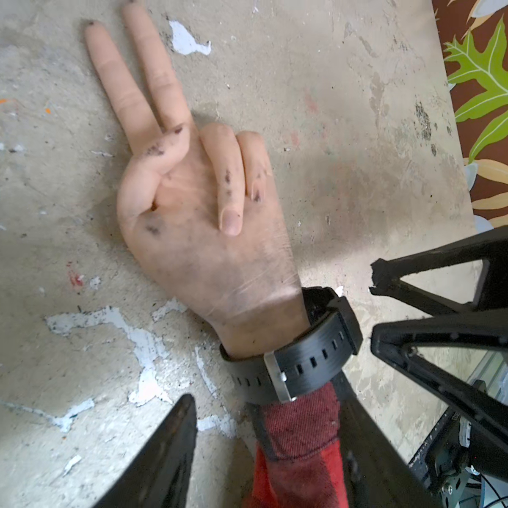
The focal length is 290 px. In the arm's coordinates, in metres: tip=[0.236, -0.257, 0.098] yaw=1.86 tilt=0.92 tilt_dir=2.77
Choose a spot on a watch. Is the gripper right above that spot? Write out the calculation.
Watch: pixel (275, 376)
Where the gripper would land: (172, 370)
Offset right in the image ≈ 0.022 m
Offset up in the image ≈ 0.004 m
Image right, in the arm's axes = (cos(yaw), sin(yaw)) = (cos(1.86), sin(1.86)) = (-0.285, 0.958)
Image up, in the arm's axes = (-sin(yaw), cos(yaw)) = (-0.958, -0.285)
Move = offset right × image right + offset up × image up = 0.022 × (-0.285, 0.958) + 0.004 × (-0.958, -0.285) = (-0.010, 0.020) m
Goal = tip + move = (0.236, -0.257) + (-0.010, 0.020) = (0.226, -0.237) m
Length of the move = √((-0.010)² + 0.020²) = 0.022 m
Lined up (within 0.02 m)? 0.022 ≥ 0.02, so no
